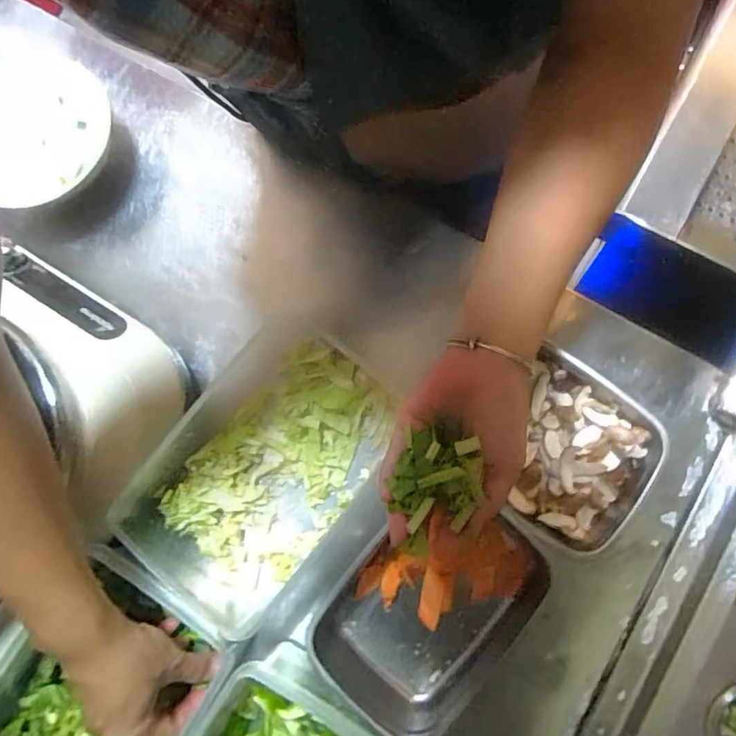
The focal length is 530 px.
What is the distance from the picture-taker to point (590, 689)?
16.70 inches

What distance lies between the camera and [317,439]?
1.589 feet

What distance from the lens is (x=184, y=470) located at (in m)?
0.498

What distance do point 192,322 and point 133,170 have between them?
6.98 inches

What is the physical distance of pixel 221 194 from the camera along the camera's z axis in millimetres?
542

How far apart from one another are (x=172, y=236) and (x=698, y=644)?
0.605 meters

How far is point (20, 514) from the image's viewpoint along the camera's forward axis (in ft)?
1.088

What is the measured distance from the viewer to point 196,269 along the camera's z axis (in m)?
0.545

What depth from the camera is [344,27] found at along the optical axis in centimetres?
24.8

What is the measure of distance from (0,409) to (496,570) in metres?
0.361

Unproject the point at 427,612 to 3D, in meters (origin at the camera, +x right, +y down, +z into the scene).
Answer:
(0.054, 0.203, 0.447)

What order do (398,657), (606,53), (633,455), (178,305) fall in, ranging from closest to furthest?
(606,53)
(633,455)
(398,657)
(178,305)

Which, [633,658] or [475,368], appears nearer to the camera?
[475,368]

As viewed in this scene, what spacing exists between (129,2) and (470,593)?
44.4cm

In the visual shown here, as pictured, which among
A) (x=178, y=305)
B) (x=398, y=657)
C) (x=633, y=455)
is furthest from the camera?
(x=178, y=305)

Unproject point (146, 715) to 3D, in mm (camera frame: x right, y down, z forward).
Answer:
(-143, 231, 393)

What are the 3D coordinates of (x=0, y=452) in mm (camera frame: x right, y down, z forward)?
(-193, 44, 319)

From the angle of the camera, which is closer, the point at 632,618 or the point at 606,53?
the point at 606,53

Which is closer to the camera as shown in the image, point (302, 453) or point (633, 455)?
point (633, 455)

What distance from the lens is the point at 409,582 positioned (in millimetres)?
450

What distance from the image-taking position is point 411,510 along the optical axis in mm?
325

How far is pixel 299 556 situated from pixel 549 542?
0.213m

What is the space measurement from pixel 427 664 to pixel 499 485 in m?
0.218
